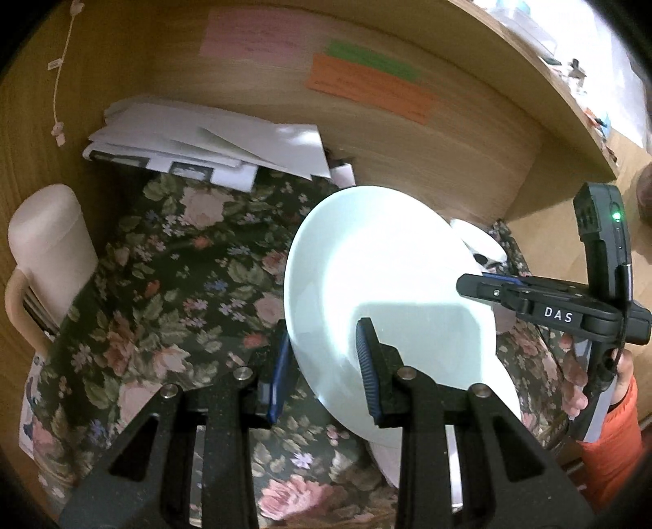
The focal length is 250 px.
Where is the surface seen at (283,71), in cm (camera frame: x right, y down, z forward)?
(-6.3, -28.2, 28.7)

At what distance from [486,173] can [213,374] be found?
0.580 meters

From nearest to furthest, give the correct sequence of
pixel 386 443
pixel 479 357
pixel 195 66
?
pixel 386 443 → pixel 479 357 → pixel 195 66

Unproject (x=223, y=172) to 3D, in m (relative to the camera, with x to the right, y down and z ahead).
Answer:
(-0.095, -0.083, 0.208)

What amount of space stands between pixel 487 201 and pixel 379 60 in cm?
38.9

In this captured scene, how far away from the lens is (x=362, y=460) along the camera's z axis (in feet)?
0.510

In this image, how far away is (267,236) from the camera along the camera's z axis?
13.28 inches

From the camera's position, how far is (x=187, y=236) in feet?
0.902

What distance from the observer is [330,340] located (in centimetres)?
11.8

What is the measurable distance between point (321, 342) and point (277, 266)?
0.202 metres

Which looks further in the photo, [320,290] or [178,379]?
[178,379]

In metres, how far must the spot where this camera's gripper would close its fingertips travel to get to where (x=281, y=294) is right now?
0.157

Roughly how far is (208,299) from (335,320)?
0.564 ft

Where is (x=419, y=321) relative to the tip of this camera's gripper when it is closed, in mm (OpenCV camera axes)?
(62, 4, 23)

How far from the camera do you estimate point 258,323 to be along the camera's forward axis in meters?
0.239

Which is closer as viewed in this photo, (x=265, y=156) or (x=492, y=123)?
(x=265, y=156)

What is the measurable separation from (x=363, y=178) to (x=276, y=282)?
25.6 cm

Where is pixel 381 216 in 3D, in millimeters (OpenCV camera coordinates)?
(39, -32, 170)

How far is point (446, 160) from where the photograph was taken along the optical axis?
41.1cm

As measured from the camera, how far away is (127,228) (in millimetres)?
231

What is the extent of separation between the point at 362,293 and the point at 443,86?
1.300 ft

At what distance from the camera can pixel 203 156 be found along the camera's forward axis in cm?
19.9

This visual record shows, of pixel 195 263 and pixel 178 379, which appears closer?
pixel 178 379

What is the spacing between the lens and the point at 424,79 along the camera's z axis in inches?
11.90

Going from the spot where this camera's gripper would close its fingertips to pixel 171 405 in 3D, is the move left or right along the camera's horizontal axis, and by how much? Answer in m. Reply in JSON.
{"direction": "left", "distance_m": 0.046}

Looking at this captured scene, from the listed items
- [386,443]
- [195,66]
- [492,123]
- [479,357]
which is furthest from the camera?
[492,123]

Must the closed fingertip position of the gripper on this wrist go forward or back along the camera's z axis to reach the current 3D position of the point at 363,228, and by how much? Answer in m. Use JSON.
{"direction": "forward", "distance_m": 0.031}
